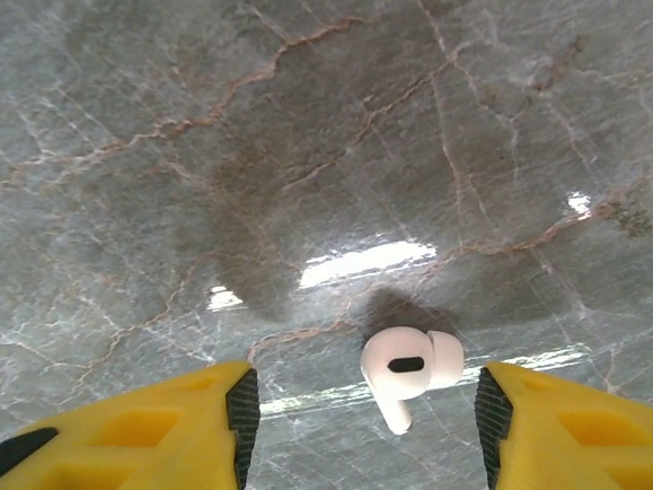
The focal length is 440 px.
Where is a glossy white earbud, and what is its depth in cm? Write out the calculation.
Position in the image: (408, 368)
Edge pixels: (374, 335), (427, 388)
Span in pixels = √((427 − 374)² + (388 − 335)²) = 75 px
True span ≈ 1.6 cm
Distance from the camera = focal length × true span ÷ span in pixels = 440 × 1.6 ÷ 75 = 9.4 cm
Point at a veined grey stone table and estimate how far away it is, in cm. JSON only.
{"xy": [338, 117], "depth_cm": 8.0}
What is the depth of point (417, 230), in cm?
9.1
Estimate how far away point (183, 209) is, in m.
0.089
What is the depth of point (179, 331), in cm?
10.5
